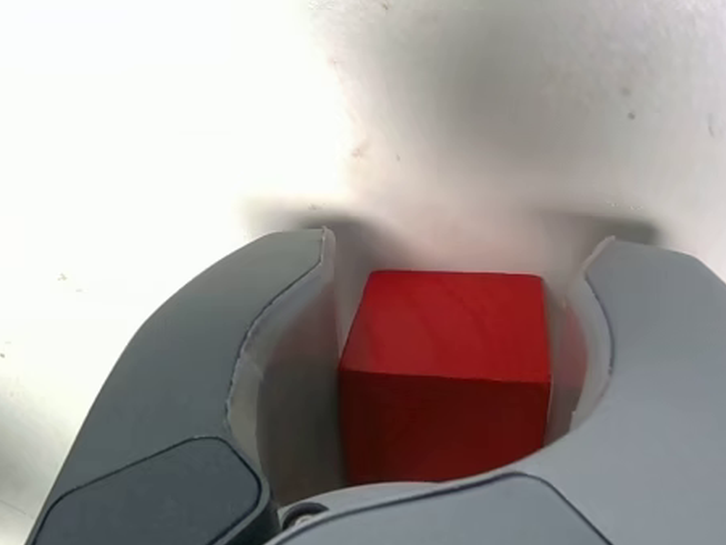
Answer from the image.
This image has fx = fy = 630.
What is the distance between the camera and the surface at (x=633, y=339)? Answer in a sentence.
The image puts the surface at (x=633, y=339) at a depth of 8 centimetres.
If I drew a straight line from the red cube at (x=444, y=431) to the surface at (x=231, y=511), how long would it be? Answer in a sentence.
A string stretched from the red cube at (x=444, y=431) to the surface at (x=231, y=511) would measure 7 centimetres.
What's the z-distance of the red cube at (x=444, y=431) from the camera? Answer in a sentence.
From where the picture was taken, the red cube at (x=444, y=431) is about 13 centimetres away.
